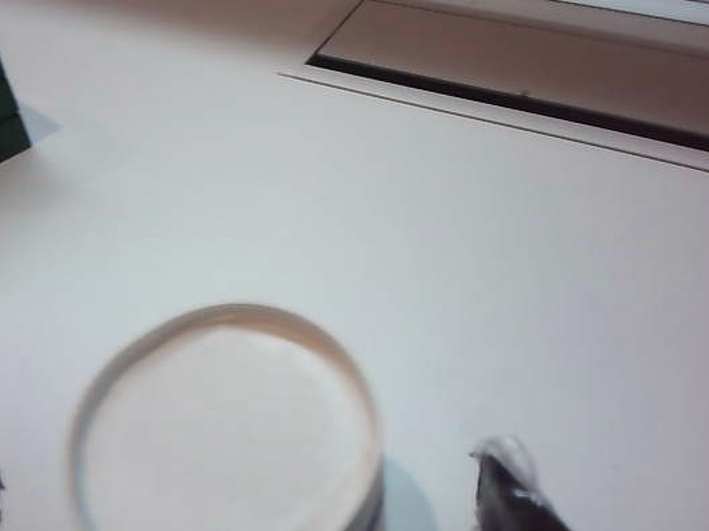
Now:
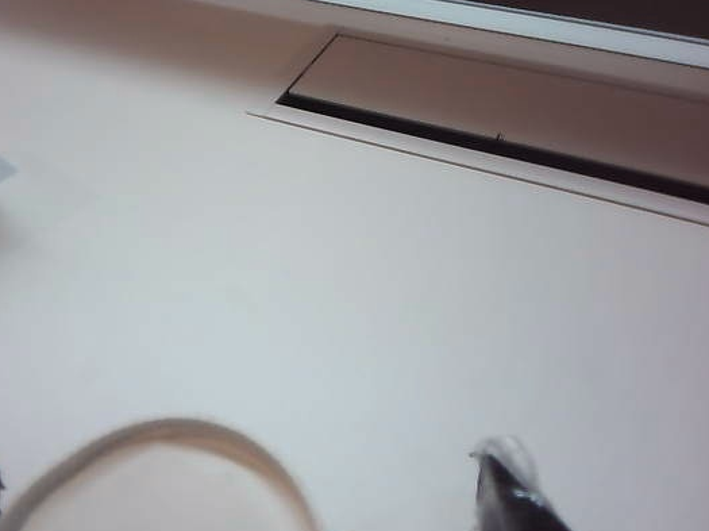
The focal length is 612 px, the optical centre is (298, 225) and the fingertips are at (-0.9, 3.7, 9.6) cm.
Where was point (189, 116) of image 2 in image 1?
[222, 77]
